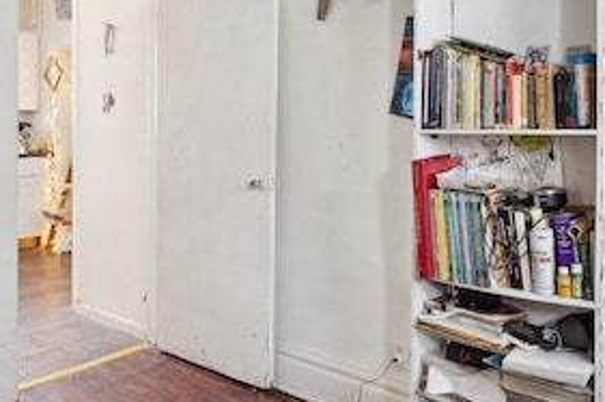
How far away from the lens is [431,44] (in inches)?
92.9

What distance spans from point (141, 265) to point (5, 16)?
161cm

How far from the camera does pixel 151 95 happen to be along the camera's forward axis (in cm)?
363

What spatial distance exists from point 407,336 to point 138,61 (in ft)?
6.99

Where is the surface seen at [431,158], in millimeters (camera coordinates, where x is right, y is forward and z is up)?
(459, 2383, 162)

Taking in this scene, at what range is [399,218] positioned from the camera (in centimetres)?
272

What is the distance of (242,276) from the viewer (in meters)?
3.22

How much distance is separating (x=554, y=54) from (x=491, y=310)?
894mm

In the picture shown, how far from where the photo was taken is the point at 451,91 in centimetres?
225

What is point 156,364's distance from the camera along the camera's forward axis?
3.49 meters

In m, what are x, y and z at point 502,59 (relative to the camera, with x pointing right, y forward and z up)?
(0.68, 2.24, 0.49)

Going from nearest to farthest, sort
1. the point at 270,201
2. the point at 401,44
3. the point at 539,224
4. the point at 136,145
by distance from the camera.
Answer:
the point at 539,224
the point at 401,44
the point at 270,201
the point at 136,145

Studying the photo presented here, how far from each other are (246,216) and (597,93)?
1714 mm

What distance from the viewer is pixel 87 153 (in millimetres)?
4118

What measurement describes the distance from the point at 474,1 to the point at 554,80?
19.2 inches

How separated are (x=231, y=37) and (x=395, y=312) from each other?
4.89ft

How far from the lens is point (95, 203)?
411 centimetres

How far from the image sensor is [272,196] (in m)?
3.08

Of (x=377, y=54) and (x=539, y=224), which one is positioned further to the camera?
(x=377, y=54)

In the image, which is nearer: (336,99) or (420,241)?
(420,241)

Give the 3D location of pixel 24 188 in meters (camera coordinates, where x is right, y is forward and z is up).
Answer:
(-2.66, 6.22, 0.14)

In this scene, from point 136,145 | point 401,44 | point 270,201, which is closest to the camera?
point 401,44

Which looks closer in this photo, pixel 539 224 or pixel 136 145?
pixel 539 224
